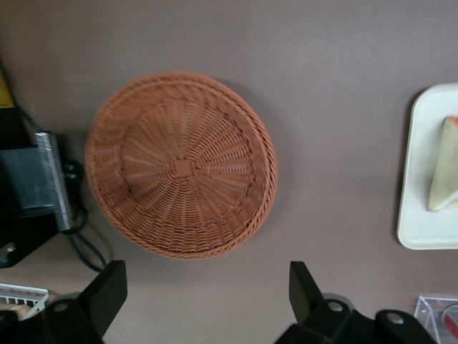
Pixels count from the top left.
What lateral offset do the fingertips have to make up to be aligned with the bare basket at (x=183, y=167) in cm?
left by 6.3 cm
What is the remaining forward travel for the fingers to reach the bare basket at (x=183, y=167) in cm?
29.5 cm
